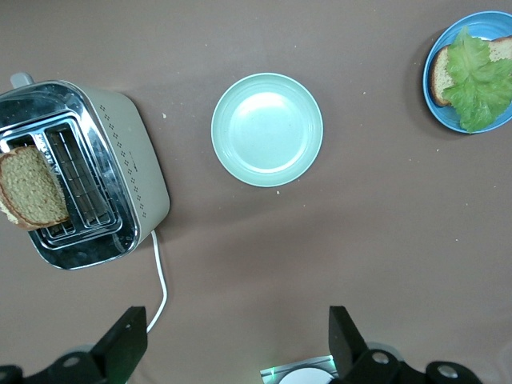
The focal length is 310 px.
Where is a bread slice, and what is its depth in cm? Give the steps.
Position in the image: (33, 203)
Opposite edges: (17, 148), (39, 228)
Size in pixels = sqrt((39 - 17)^2 + (228 - 148)^2) = 83 px
Physical size ≈ 10.4 cm
Distance from the camera = focal length * physical size / size in pixels = 310 * 10.4 / 83 = 38.8 cm
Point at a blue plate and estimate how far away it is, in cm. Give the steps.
Position in the image: (267, 126)
Opposite edges: (227, 169), (306, 89)
Size in pixels = sqrt((306 - 227)^2 + (169 - 89)^2) = 112 px
Physical size ≈ 19.9 cm
Distance from the camera = focal length * physical size / size in pixels = 310 * 19.9 / 112 = 55.1 cm
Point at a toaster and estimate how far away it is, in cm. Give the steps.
Position in the image: (90, 134)
Opposite edges: (53, 80), (114, 258)
Size in pixels = sqrt((114 - 53)^2 + (258 - 80)^2) = 188 px
Physical size ≈ 24.4 cm
Distance from the camera = focal length * physical size / size in pixels = 310 * 24.4 / 188 = 40.2 cm
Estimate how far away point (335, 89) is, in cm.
55.8
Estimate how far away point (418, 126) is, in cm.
57.4
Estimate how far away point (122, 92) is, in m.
0.556
